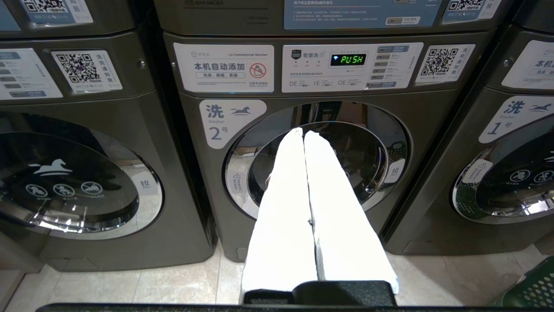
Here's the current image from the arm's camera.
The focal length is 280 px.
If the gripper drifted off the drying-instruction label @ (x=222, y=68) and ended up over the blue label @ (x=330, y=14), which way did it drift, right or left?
right
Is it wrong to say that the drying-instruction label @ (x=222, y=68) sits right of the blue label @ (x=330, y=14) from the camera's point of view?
yes
